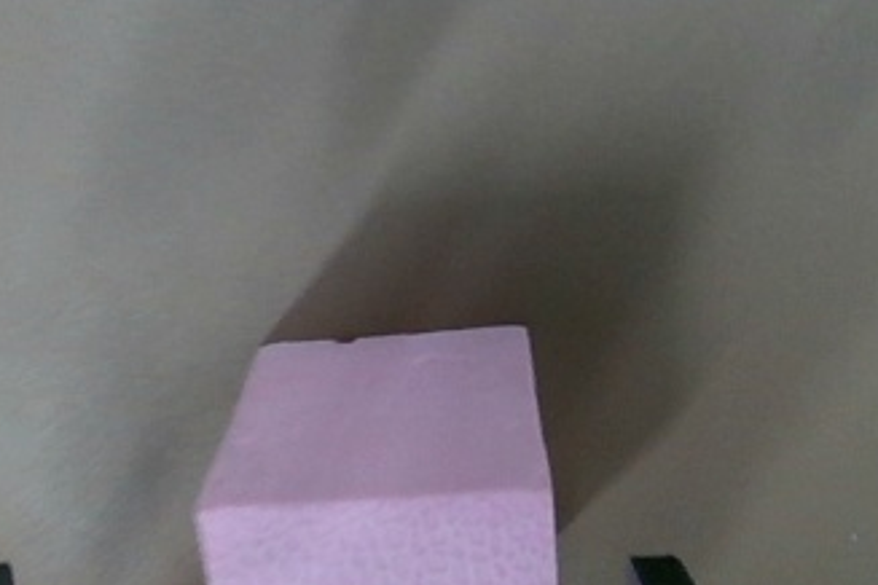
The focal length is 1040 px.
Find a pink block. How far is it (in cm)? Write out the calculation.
Position in the image: (377, 497)
Endpoints: (206, 574), (555, 547)
Apparent size = √((555 - 206)² + (574 - 547)²) = 350 px
Physical size ≈ 6.0 cm
Depth = focal length · physical size / apparent size = 1040 · 6.0 / 350 = 17.8 cm
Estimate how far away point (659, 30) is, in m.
0.207
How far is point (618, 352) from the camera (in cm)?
22.7
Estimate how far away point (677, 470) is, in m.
0.235
